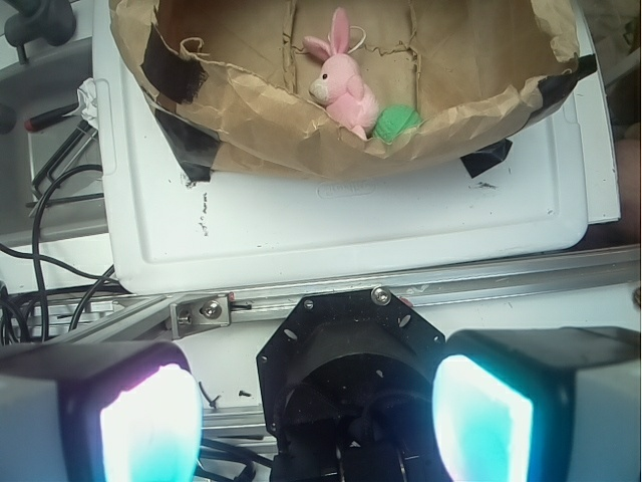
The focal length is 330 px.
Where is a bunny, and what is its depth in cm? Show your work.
Pixel: (339, 89)
Endpoints: (309, 88), (359, 71)
Size in pixels = sqrt((359 - 309)**2 + (88 - 71)**2) = 53 px
True size ~ 3.9 cm
Depth = focal length * true size / size in pixels = 330 * 3.9 / 53 = 24.3 cm
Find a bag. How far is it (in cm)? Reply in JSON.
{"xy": [224, 70], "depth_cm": 15.0}
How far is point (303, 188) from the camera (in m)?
0.28
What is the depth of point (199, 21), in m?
0.27
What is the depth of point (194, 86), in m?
0.16
